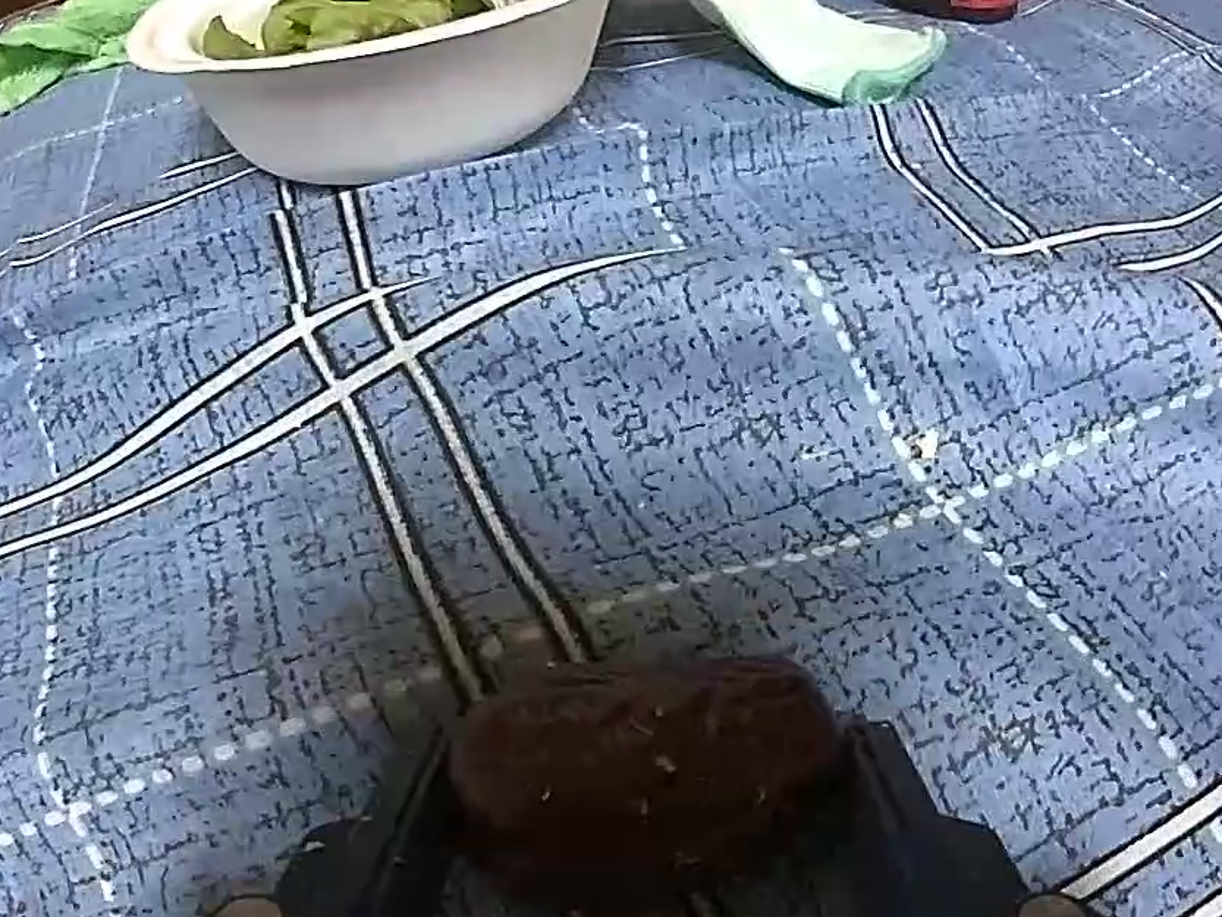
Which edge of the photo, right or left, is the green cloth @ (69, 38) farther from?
right
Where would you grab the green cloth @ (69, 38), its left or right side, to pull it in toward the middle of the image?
right
